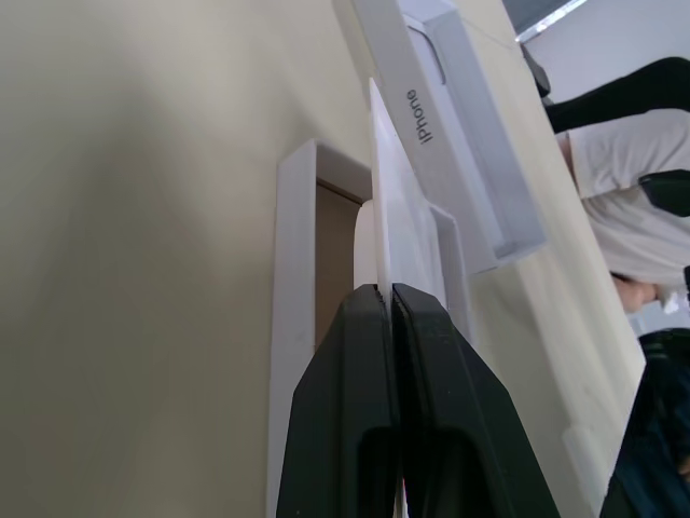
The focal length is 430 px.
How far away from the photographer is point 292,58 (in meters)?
0.180

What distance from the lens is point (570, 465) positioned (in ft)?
0.886

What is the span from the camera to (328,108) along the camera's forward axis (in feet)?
0.618

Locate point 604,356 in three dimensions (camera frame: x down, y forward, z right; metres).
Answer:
(0.093, 0.410, 0.251)

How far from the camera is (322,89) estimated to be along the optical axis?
190mm

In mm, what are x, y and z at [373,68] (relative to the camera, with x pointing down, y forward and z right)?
(-104, 230, 15)

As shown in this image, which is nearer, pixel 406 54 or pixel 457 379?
pixel 457 379

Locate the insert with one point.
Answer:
(391, 205)

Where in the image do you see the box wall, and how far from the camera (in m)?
(291, 323), 0.125 m

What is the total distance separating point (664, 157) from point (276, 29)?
101.4 centimetres

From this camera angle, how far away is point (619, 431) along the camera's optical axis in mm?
371

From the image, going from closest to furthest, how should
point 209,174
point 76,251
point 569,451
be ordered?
point 76,251
point 209,174
point 569,451

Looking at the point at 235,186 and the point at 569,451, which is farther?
the point at 569,451

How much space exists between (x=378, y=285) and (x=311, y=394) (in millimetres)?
35

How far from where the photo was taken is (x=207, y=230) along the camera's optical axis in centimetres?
12.4

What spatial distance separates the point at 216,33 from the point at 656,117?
105.5 centimetres

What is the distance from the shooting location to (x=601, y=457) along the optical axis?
31.6cm

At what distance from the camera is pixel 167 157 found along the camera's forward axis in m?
0.122

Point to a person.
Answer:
[635, 194]
